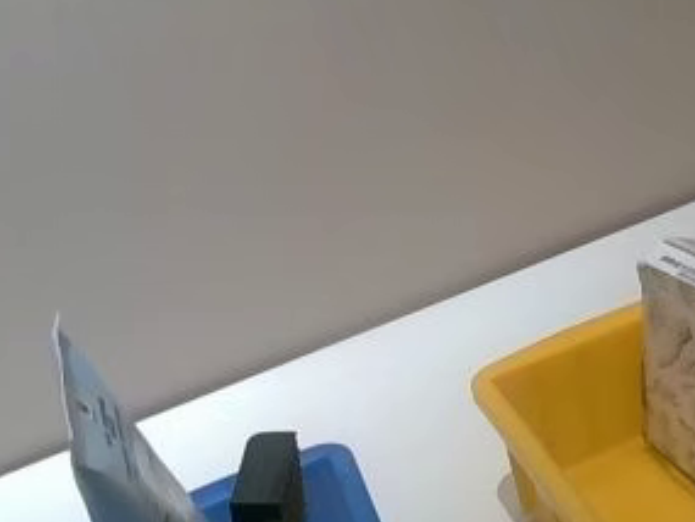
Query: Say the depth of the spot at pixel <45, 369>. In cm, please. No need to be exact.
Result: It's 53 cm away.
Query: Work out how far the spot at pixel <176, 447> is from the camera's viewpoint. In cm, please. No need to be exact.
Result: 54 cm.
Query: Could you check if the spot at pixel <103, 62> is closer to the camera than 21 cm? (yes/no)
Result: No.
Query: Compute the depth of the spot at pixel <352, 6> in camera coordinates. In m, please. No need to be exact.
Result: Somewhere near 0.50 m.
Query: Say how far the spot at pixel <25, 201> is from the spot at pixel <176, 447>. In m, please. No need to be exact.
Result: Straight line: 0.15 m.
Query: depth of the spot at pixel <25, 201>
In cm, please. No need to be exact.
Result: I'd estimate 49 cm.
